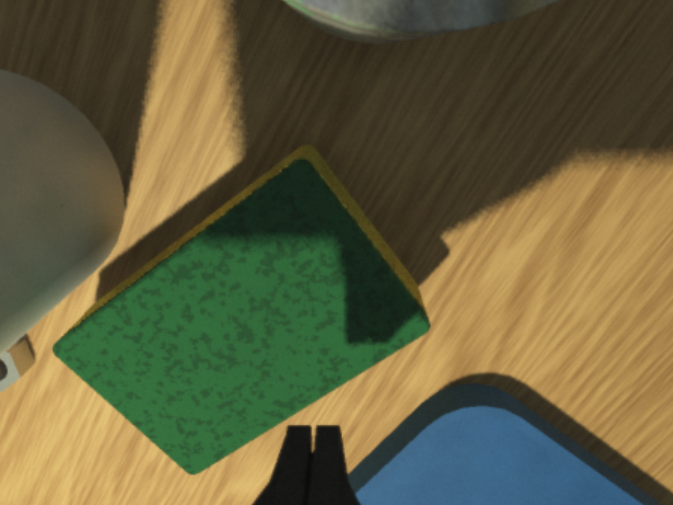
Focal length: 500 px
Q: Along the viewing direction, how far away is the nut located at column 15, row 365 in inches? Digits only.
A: 7.6
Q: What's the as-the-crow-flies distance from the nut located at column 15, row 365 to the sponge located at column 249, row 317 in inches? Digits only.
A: 4.0
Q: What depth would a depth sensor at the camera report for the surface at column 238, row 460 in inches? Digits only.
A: 8.8
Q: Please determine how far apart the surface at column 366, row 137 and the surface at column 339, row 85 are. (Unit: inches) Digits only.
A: 0.8
